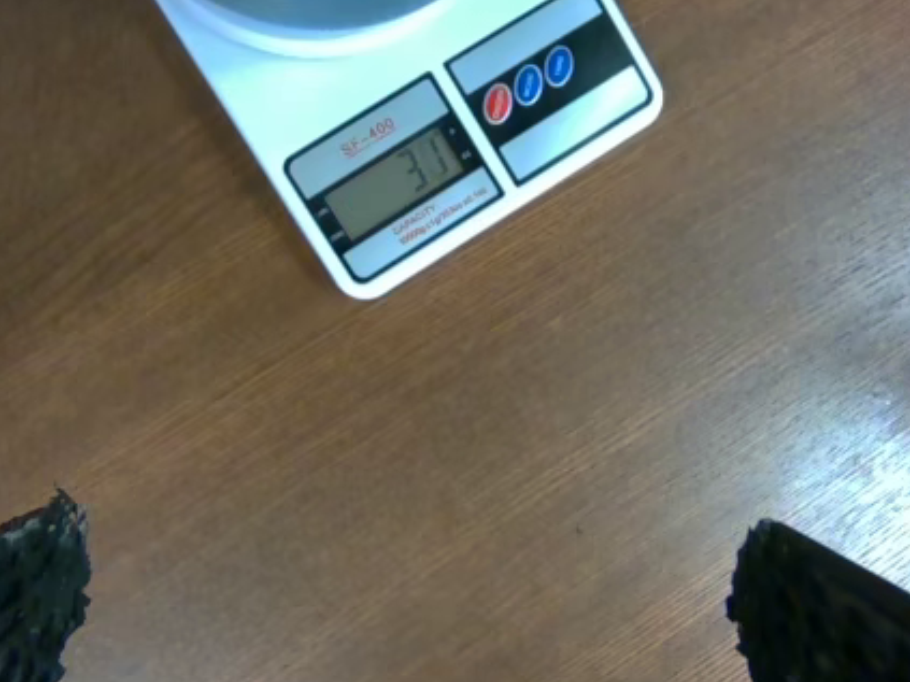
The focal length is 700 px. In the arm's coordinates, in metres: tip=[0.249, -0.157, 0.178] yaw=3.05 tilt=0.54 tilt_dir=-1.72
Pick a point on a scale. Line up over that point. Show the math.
Scale: pixel (414, 121)
Going straight down, the gripper lands at: (403, 430)
Error right in the picture ≈ 0.002 m
Error up in the picture ≈ 0.120 m
Picture right, in the arm's axes = (cos(yaw), sin(yaw)) = (cos(3.05), sin(3.05)) = (-0.996, 0.091)
Picture up, in the arm's axes = (-sin(yaw), cos(yaw)) = (-0.091, -0.996)
Move = error right × picture right + error up × picture up = 0.002 × (-0.996, 0.091) + 0.120 × (-0.091, -0.996) = (-0.013, -0.119) m
New position = tip + move = (0.249, -0.157) + (-0.013, -0.119) = (0.236, -0.276) m
Length of the move = √((-0.013)² + (-0.119)²) = 0.120 m
Lined up before the move (within 0.02 m)? 0.120 ≥ 0.02, so no
